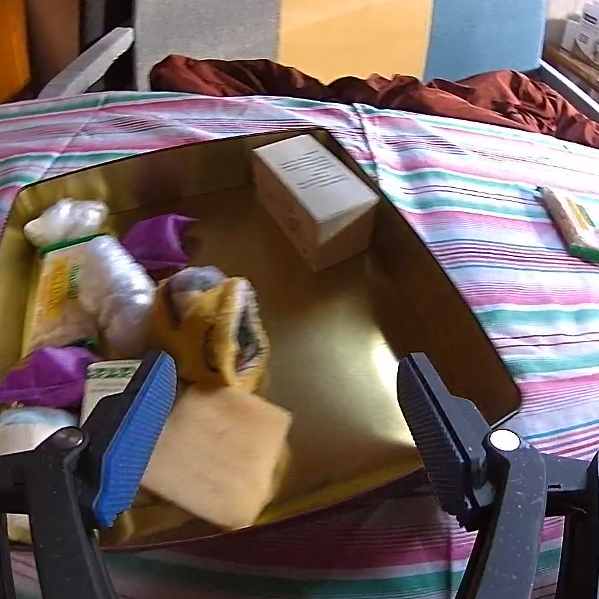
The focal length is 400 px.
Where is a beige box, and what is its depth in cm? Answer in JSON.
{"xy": [325, 209], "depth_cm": 26.3}
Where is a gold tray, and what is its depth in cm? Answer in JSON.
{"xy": [339, 325], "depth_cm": 26.3}
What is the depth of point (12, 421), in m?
0.156
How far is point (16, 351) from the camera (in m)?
0.223
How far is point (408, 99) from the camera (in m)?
0.512
